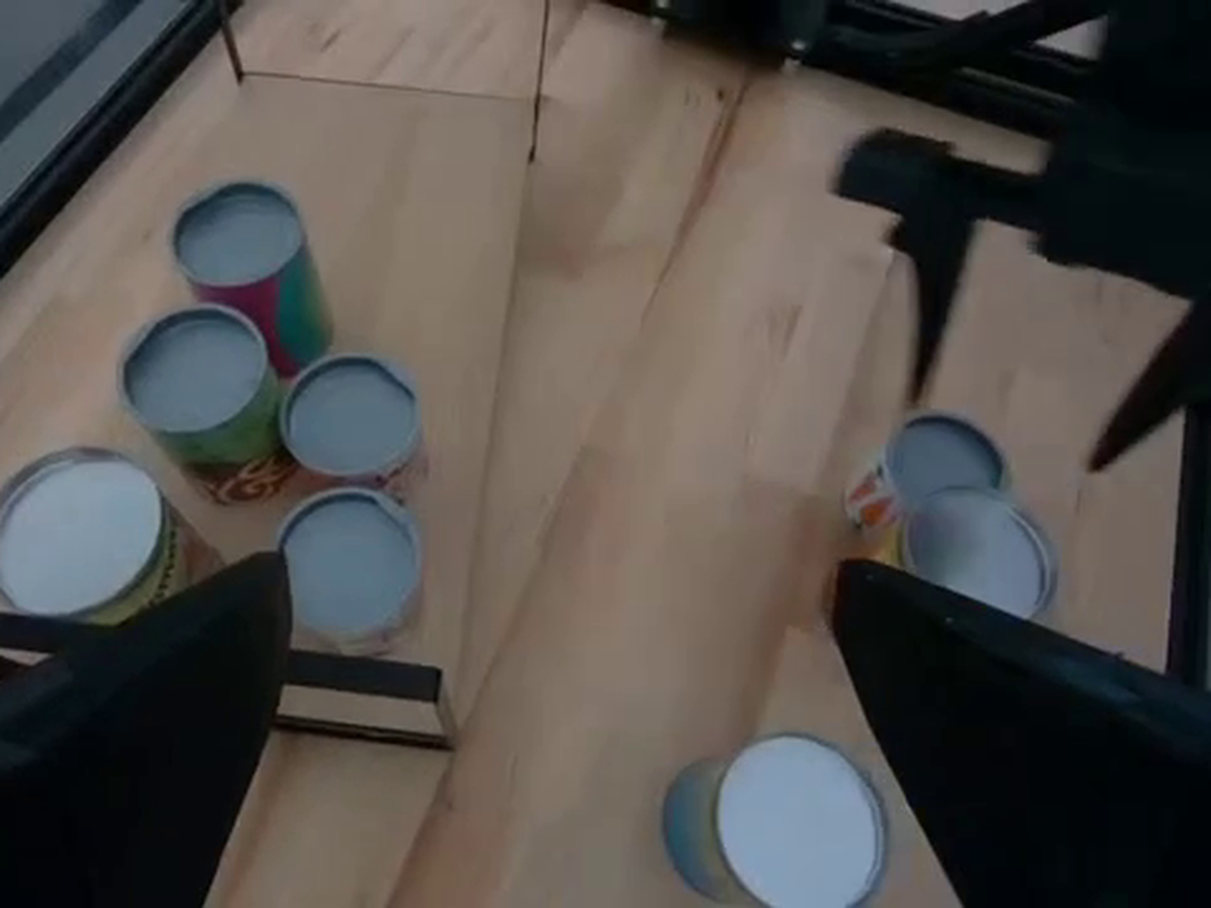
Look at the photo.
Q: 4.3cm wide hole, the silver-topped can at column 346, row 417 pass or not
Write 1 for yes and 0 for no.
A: 0
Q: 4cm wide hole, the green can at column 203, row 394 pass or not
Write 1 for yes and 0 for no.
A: 0
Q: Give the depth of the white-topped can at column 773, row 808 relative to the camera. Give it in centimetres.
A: 31.4cm
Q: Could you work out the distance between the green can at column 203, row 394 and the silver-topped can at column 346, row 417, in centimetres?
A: 6.3cm
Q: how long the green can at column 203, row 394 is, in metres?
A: 0.093m
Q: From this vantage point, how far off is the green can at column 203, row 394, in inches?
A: 13.7in
